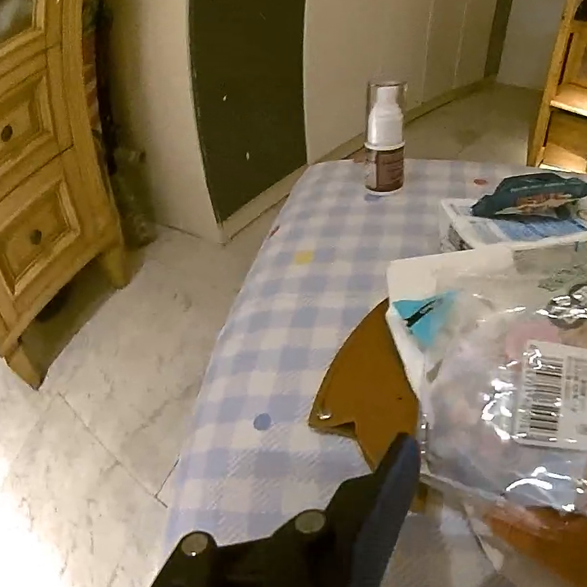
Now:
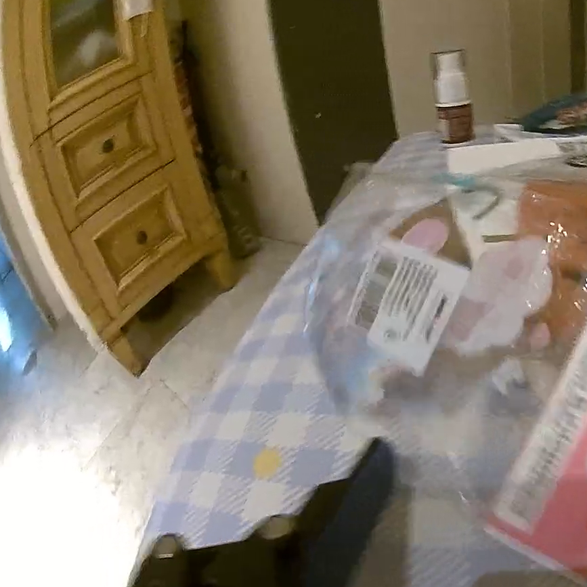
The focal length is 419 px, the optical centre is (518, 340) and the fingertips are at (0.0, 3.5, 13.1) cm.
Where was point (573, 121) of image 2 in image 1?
[532, 210]
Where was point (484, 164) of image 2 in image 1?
[432, 278]
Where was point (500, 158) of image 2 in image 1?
[450, 269]
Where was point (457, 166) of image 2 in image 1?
[402, 284]
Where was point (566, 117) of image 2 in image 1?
[526, 206]
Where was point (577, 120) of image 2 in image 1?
[536, 210]
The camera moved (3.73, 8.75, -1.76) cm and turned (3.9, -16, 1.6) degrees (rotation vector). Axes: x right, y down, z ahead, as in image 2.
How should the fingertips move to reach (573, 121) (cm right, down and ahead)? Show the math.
Same point in image 1: (532, 210)
Lens distortion: too large to triangulate
Depth ≈ 26.1 cm
Right of the camera ≈ 3.8 cm
Down from the camera ≈ -15.2 cm
Offset = (right, down, depth) - fingertips = (3.8, -15.2, 26.1) - (0.0, 3.5, 13.1) = (3.8, -18.7, 13.0) cm
Between the fingers? no
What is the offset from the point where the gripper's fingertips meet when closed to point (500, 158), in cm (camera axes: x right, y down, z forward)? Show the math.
Same point in image 1: (450, 269)
Lens distortion: too large to triangulate
Depth ≈ 23.1 cm
Right of the camera ≈ -1.0 cm
Down from the camera ≈ -10.7 cm
Offset = (right, down, depth) - fingertips = (-1.0, -10.7, 23.1) - (0.0, 3.5, 13.1) = (-1.0, -14.2, 10.0) cm
Between the fingers? no
